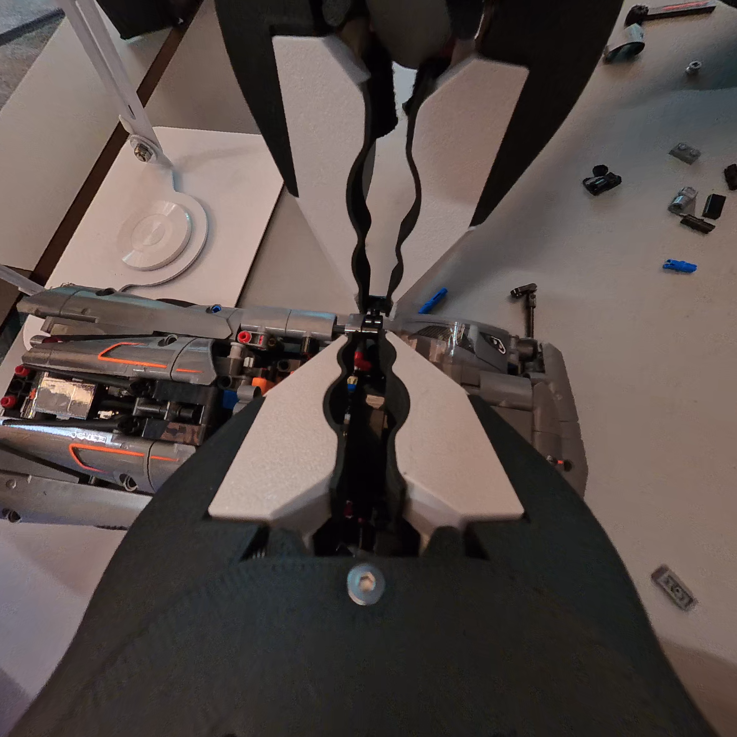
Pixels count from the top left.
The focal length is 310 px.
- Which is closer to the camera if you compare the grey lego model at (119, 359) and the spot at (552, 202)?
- Out of the grey lego model at (119, 359) and the spot at (552, 202), closest to the camera is the grey lego model at (119, 359).
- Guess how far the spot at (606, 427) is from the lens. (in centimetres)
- Seen from the camera, the spot at (606, 427) lies at a depth of 17 centimetres.
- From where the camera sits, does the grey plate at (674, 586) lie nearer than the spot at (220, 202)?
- Yep.
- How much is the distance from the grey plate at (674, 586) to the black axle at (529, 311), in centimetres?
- The Euclidean distance from the grey plate at (674, 586) to the black axle at (529, 311) measures 15 centimetres.
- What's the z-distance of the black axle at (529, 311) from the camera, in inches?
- The black axle at (529, 311) has a depth from the camera of 8 inches.
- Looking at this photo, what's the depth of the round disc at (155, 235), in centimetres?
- The round disc at (155, 235) sits 24 centimetres from the camera.
